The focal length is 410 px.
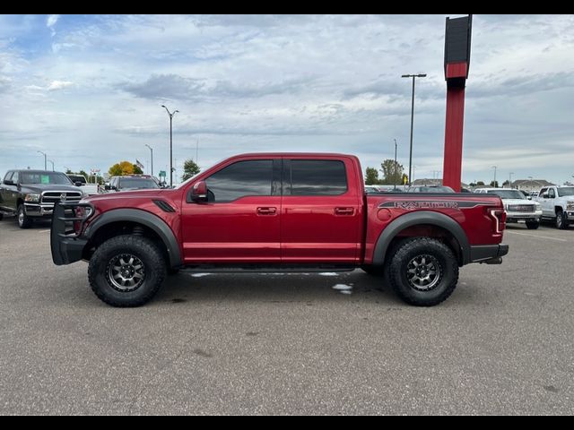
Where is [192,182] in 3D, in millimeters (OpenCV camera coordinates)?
(-1178, -407, 5055)

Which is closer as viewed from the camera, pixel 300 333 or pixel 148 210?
pixel 300 333

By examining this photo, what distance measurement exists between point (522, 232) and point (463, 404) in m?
14.0

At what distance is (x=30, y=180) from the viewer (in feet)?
44.4

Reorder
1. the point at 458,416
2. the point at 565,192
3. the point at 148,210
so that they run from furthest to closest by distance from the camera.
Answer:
the point at 565,192 → the point at 148,210 → the point at 458,416

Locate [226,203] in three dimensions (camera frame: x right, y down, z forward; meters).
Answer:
(-0.73, -0.14, 4.92)

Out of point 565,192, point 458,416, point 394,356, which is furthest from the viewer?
point 565,192

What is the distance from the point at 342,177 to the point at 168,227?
2216mm

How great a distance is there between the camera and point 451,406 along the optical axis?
2738 mm

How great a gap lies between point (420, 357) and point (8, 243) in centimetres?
1046

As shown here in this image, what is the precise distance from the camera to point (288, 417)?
8.61 ft

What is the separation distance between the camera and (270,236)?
16.1ft

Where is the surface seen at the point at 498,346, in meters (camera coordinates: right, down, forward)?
(1.96, 1.22, 3.77)

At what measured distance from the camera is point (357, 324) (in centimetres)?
432

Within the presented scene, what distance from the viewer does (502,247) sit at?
5086mm

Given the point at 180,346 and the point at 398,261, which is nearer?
the point at 180,346

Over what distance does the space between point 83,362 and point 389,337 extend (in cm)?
276

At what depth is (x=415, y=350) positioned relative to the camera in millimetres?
3654

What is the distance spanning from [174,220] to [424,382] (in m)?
3.24

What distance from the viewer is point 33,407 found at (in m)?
2.69

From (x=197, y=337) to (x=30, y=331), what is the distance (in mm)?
1683

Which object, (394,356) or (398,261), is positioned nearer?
(394,356)

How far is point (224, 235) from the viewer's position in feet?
16.1
